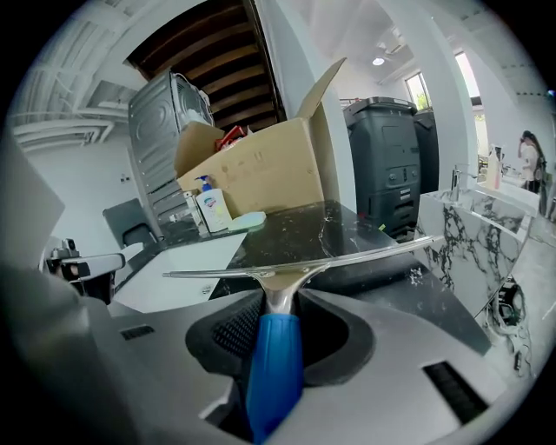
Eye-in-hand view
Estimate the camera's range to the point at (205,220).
48.6cm

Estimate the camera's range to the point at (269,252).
27.0cm

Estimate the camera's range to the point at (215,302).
7.6cm

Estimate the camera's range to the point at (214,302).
7.6cm

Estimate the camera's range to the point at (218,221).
46.3cm

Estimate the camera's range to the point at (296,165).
42.3cm

